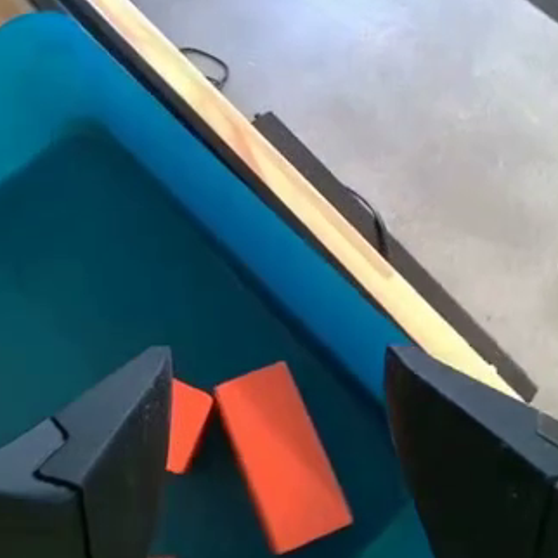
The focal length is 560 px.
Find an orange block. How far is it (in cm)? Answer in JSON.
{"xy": [302, 510], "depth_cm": 19.2}
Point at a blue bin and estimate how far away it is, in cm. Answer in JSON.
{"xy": [9, 234], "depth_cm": 26.6}
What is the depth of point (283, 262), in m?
0.225
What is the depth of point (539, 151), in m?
1.304
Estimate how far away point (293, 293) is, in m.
0.235
